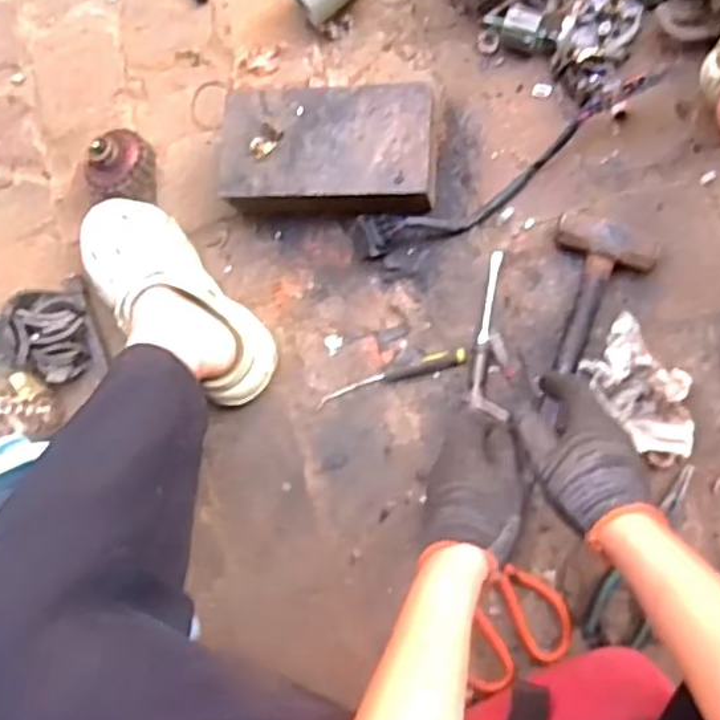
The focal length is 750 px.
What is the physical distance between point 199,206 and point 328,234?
0.553ft

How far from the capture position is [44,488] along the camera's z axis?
1.761 feet

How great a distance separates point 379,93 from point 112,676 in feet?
1.906

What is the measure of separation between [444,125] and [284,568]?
1.660 ft

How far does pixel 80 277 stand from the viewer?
871 millimetres

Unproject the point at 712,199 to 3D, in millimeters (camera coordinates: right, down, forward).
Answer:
(355, -161, 735)

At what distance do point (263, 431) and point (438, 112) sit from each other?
39.7 centimetres

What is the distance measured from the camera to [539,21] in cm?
74.1

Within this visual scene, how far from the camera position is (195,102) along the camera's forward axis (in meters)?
0.866

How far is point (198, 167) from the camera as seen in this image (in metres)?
0.871

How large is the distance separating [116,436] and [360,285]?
12.98 inches

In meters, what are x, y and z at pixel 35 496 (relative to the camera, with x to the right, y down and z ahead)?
(-0.225, 0.094, 0.532)

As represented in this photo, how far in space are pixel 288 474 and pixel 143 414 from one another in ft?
0.766

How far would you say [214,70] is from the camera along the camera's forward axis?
862mm

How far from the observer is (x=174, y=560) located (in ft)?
1.930

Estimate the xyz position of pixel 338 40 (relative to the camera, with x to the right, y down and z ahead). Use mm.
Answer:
(-24, -361, 833)

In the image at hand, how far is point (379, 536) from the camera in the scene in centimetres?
79.5

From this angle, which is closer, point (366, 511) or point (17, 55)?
point (366, 511)

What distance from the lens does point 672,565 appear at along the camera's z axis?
0.436 meters

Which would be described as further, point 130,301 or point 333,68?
point 333,68

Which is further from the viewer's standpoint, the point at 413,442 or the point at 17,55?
the point at 17,55
